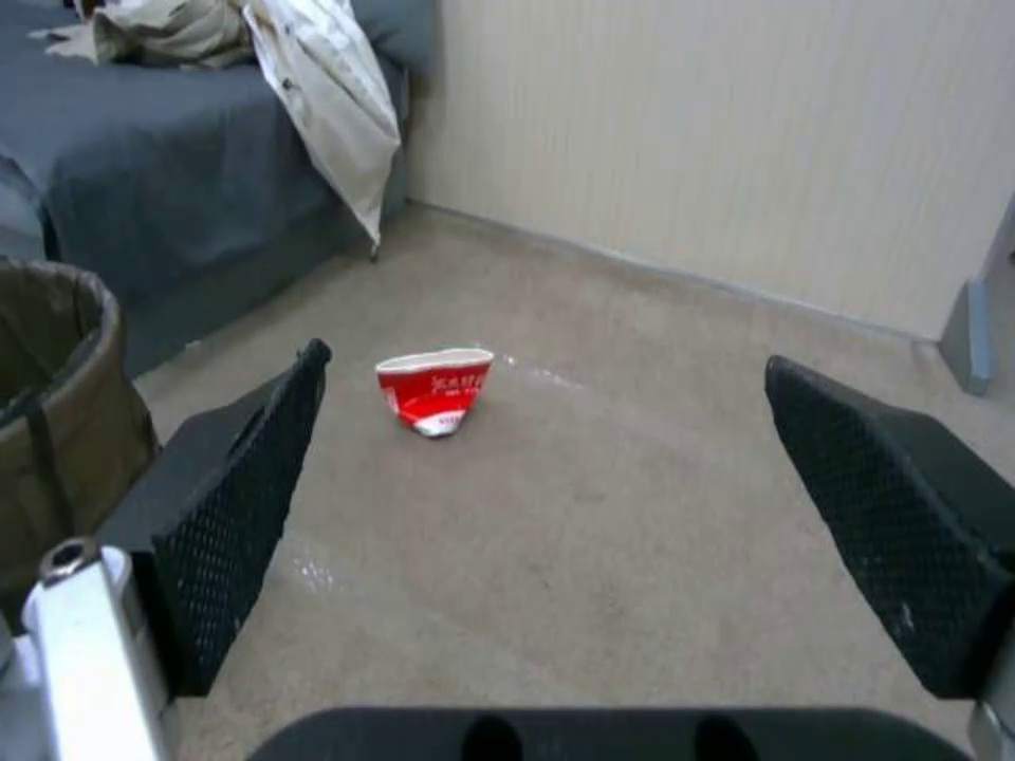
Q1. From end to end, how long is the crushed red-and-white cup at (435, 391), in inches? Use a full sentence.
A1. In the real world, the longest dimension of the crushed red-and-white cup at (435, 391) is about 5.2 in.

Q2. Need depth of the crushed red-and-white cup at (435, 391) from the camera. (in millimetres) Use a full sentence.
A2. The range from the camera to the crushed red-and-white cup at (435, 391) is 723 mm.

